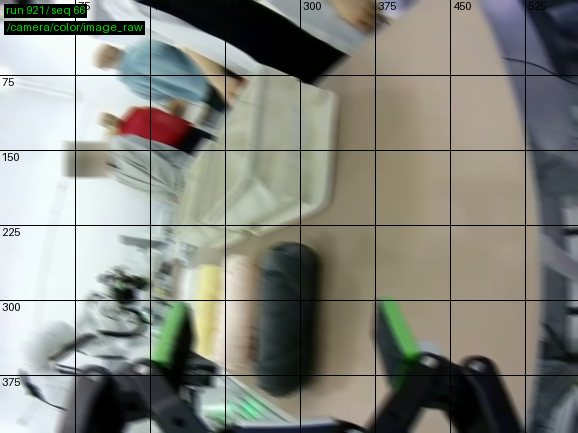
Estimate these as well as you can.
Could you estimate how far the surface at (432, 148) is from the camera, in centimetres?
Approx. 32.6cm

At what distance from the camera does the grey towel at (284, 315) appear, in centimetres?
Approx. 40.7cm

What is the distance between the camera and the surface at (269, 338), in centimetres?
Approx. 40.7cm

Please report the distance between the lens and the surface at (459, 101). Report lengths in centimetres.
Approx. 30.1cm

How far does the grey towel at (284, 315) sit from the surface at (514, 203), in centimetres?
Approx. 29.6cm

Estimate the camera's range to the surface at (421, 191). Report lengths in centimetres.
Approx. 33.1cm

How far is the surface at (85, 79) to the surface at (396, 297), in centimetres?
Approx. 461.3cm

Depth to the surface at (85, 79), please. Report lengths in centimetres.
Approx. 342.9cm

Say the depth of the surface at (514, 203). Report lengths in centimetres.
Approx. 23.1cm

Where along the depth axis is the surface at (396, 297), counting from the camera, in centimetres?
Approx. 32.7cm

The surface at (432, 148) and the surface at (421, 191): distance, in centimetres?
Approx. 4.9cm

